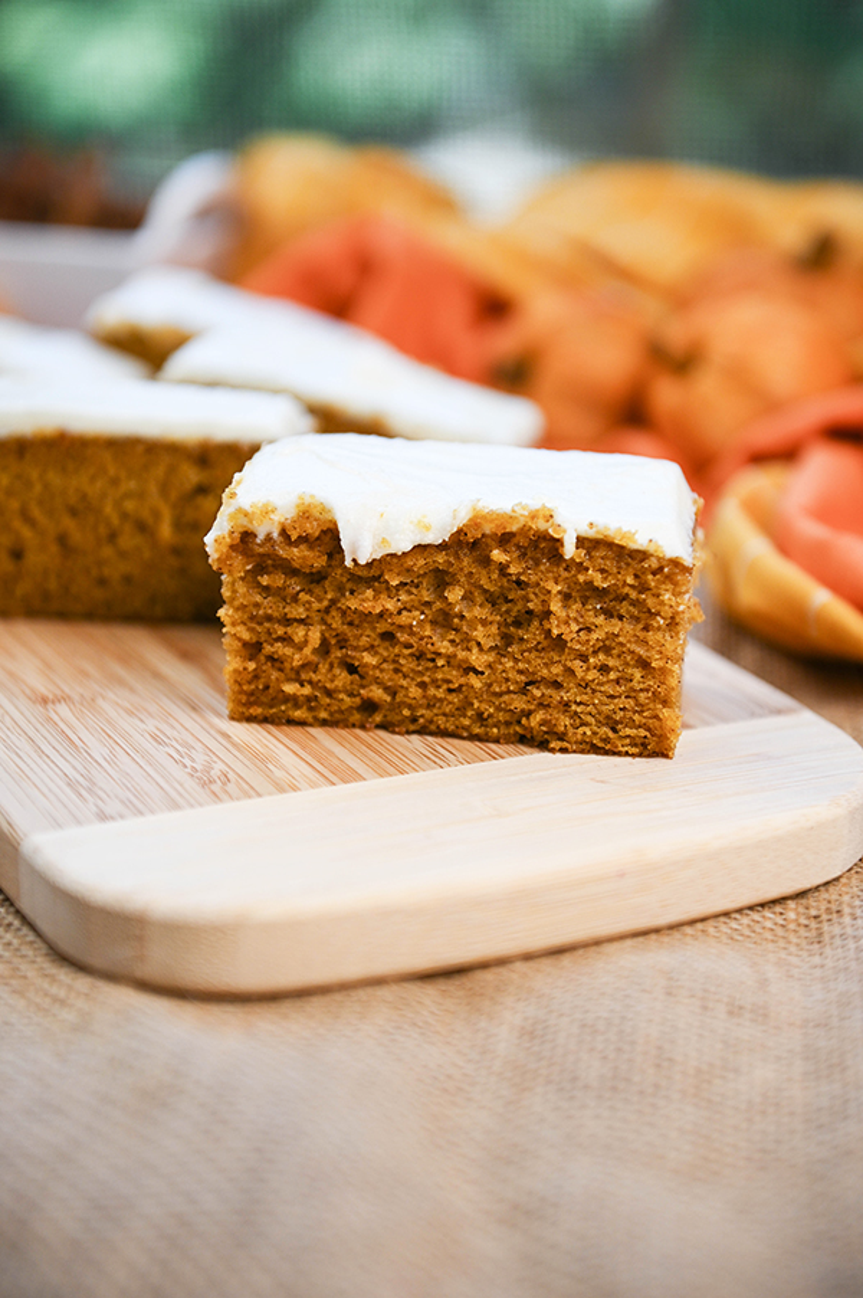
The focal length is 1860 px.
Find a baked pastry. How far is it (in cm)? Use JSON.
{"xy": [458, 590], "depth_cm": 24.5}
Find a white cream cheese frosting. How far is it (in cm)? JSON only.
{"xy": [456, 489], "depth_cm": 24.3}
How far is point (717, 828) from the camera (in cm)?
22.6
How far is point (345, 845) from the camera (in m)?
0.221
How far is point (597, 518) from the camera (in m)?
0.240
